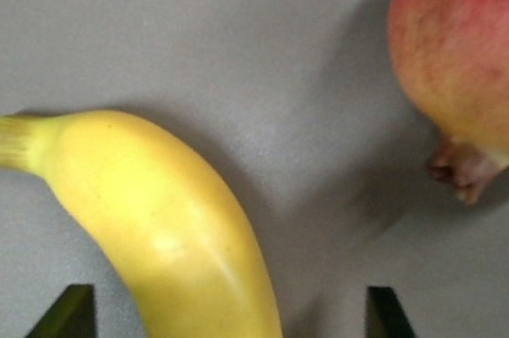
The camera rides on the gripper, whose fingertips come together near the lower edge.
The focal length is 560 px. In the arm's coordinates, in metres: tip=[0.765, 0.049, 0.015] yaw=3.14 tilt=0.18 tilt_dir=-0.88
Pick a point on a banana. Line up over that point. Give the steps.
Banana: at (168, 223)
Spot straight below the gripper: (229, 324)
Offset right in the image ~ -0.013 m
Offset up in the image ~ 0.033 m
Image right, in the arm's axes = (cos(yaw), sin(yaw)) = (cos(3.14), sin(3.14)) = (-1.000, 0.002)
Image up, in the arm's axes = (-sin(yaw), cos(yaw)) = (-0.002, -1.000)
Move = offset right * image right + offset up * image up = -0.013 * (-1.000, 0.002) + 0.033 * (-0.002, -1.000) = (0.013, -0.033) m
Target = tip + move = (0.765, 0.049) + (0.013, -0.033) = (0.778, 0.016) m
Length of the move = sqrt(0.013**2 + (-0.033)**2) = 0.035 m
Lined up before moving (within 0.02 m)? 0.035 >= 0.02, so no
